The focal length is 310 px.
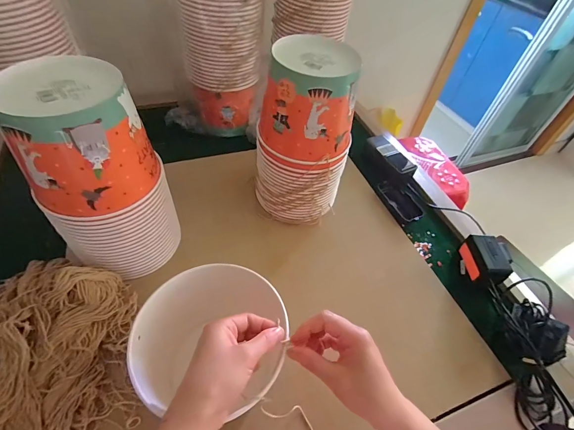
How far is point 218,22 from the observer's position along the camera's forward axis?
0.557m

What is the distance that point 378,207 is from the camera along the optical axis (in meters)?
0.622

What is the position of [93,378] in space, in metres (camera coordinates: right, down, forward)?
(-0.242, 0.205, 0.386)

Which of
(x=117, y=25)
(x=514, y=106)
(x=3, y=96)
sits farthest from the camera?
(x=514, y=106)

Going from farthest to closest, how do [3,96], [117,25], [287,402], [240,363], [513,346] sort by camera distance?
[117,25] → [513,346] → [287,402] → [3,96] → [240,363]

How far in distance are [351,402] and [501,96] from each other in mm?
2048

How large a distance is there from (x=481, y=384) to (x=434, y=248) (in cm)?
24.1

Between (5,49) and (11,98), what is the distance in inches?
9.61

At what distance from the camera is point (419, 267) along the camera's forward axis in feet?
1.814

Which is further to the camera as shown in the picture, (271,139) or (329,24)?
(329,24)

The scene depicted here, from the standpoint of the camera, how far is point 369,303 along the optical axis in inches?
20.66

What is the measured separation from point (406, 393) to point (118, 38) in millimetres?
813

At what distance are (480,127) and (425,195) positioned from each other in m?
1.588

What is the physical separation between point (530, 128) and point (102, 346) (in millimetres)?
2436

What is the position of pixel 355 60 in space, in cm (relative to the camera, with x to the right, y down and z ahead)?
(9.9, -22.2, 44.3)

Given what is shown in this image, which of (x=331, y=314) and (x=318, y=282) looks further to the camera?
(x=318, y=282)

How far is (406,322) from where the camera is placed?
501 millimetres

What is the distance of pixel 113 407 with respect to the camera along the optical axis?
0.377m

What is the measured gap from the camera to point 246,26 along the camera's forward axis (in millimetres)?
583

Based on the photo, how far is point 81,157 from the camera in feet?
1.081

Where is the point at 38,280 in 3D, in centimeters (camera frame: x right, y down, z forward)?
(-33.9, 9.0, 42.0)

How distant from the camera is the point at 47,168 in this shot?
1.077 feet

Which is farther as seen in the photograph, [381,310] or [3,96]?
[381,310]
